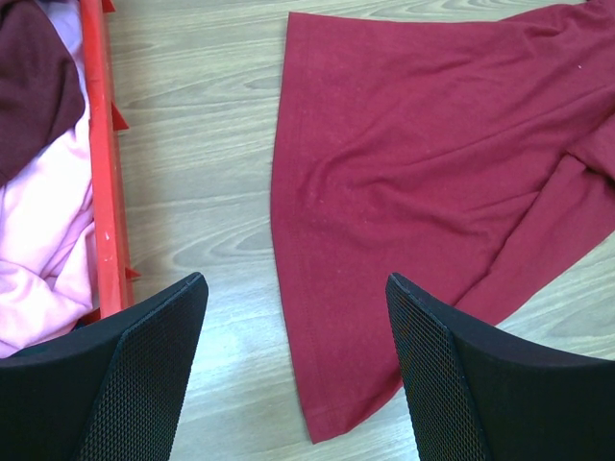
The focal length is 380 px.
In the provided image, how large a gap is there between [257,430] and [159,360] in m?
0.22

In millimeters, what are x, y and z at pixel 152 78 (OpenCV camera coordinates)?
(-162, -161, 384)

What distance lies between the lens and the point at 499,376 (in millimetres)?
63

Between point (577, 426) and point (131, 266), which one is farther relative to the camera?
point (131, 266)

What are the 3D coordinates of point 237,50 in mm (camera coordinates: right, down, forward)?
(-78, -199, 403)

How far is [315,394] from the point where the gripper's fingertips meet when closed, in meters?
0.19

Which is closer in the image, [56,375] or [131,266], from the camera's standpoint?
[56,375]

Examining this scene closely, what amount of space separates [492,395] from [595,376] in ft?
0.08

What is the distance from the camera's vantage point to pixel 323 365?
12.35 inches

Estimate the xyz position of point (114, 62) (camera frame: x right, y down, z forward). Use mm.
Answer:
(-202, -178, 386)

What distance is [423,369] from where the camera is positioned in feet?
0.35

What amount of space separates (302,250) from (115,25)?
318 millimetres

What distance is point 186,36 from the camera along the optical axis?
0.40 metres

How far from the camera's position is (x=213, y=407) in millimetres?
299

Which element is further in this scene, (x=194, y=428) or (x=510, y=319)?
(x=510, y=319)

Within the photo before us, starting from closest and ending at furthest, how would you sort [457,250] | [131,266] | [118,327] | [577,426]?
[577,426], [118,327], [131,266], [457,250]

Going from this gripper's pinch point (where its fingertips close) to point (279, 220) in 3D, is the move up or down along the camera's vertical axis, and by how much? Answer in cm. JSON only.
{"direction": "up", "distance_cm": 3.2}

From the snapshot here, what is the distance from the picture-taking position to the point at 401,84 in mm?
404

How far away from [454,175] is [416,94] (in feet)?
0.33

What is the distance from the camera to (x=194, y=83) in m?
0.39

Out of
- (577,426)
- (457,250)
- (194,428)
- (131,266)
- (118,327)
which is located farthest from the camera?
(457,250)

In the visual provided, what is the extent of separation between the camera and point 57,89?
26.3 centimetres

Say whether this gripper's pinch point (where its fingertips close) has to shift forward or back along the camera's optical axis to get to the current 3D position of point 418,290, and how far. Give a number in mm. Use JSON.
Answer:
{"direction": "back", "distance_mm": 27}

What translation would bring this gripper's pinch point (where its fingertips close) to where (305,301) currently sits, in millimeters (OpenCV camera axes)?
(2, 39, 178)

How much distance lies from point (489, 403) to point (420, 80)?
406mm

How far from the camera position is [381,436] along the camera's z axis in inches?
11.90

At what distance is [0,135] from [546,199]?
1.524ft
